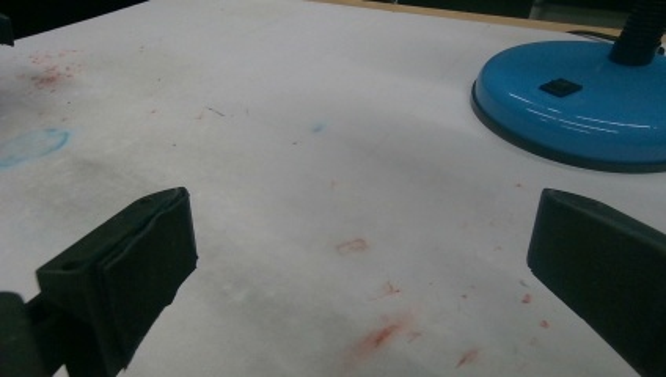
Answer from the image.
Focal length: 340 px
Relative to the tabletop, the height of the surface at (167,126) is 0 inches.
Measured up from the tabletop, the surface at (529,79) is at 1 inch.
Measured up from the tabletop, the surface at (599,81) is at 1 inch.
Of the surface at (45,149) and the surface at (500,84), the surface at (500,84) is higher.
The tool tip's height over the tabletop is 2 inches.
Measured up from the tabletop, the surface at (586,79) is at 1 inch.
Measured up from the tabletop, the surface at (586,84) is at 1 inch.
